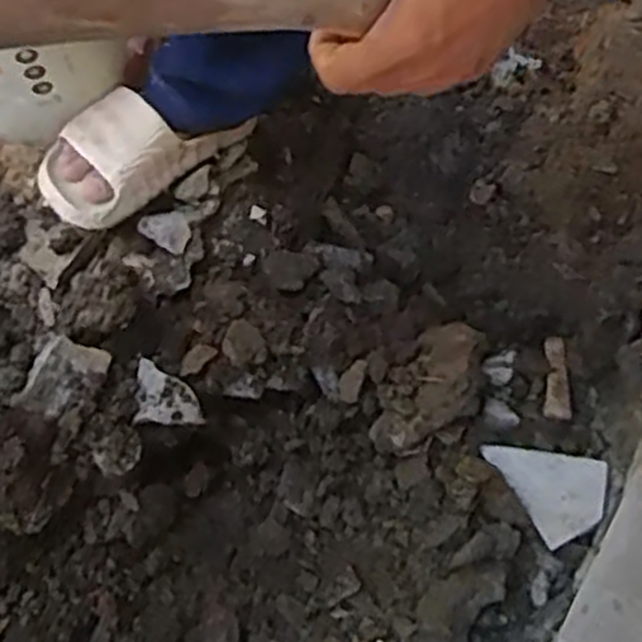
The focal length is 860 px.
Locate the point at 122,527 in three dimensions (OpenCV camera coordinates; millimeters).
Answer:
(-214, 221, 924)

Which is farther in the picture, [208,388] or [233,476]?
[233,476]

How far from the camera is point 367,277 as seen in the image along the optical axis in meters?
1.039

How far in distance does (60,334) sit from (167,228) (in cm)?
16.9

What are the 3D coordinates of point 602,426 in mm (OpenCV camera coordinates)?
(297, 110, 943)

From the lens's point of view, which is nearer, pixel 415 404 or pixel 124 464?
pixel 124 464

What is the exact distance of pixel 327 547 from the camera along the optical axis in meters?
0.969

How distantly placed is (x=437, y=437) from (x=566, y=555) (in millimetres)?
170

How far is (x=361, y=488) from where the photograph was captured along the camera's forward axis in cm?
97.7

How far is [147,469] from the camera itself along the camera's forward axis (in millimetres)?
937

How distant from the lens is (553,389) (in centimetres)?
97.9

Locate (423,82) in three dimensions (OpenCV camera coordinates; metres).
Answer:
(0.057, -0.133, 0.472)

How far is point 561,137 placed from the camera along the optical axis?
1.148 m

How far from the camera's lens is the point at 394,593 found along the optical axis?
893 mm

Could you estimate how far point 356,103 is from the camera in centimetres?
121.4

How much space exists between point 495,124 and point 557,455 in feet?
1.621

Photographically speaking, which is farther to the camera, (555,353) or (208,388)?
(555,353)

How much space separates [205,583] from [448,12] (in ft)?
2.357

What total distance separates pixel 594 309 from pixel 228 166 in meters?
0.463

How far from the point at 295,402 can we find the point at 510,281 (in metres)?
0.324

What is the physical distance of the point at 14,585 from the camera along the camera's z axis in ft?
2.892
